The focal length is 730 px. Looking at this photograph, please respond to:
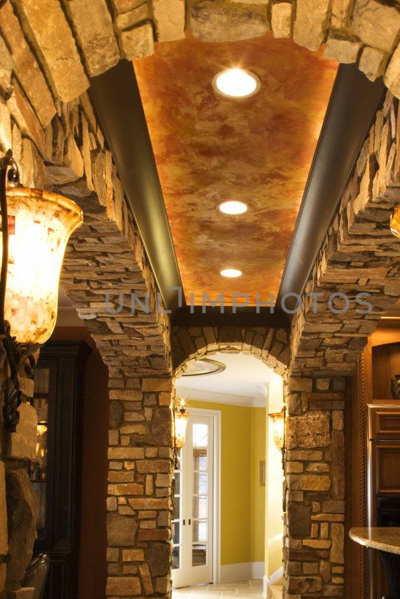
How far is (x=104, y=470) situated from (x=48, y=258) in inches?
195

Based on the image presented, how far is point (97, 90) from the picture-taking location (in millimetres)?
2507

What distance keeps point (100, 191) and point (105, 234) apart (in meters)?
0.56

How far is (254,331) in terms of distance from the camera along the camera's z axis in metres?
6.41

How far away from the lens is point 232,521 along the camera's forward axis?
1063 centimetres

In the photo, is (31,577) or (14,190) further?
(31,577)

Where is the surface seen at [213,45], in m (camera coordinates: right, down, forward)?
(0.05, -0.88, 2.55)

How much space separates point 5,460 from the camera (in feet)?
5.73

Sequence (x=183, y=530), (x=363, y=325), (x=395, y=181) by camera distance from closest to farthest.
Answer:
(x=395, y=181) < (x=363, y=325) < (x=183, y=530)

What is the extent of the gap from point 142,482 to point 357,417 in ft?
6.22

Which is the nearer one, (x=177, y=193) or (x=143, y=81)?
(x=143, y=81)

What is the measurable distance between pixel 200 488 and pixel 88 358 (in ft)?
14.6

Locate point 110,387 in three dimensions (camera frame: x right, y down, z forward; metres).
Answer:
(-0.77, 0.75, 6.33)

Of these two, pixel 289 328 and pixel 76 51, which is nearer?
pixel 76 51

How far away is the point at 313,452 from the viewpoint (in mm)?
6185

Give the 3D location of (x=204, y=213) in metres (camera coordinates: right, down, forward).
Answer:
(0.03, -0.49, 4.21)

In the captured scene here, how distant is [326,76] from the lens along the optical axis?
8.96 feet

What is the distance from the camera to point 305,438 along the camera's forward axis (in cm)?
620

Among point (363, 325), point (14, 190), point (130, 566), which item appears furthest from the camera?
point (130, 566)

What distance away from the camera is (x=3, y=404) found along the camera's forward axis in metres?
1.69

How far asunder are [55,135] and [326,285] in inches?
89.3

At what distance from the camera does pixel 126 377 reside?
6332 mm

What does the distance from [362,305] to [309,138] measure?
148 centimetres
